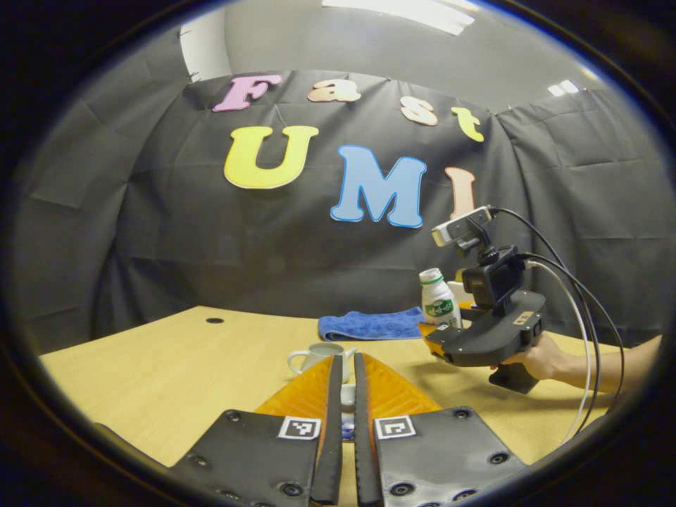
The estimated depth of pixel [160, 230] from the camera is 0.638 m.
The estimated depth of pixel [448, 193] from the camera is 0.816 m.
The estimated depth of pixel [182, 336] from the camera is 0.440 m.
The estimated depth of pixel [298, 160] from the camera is 0.734 m.
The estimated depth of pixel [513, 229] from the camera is 0.814 m.
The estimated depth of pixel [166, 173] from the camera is 0.632 m.
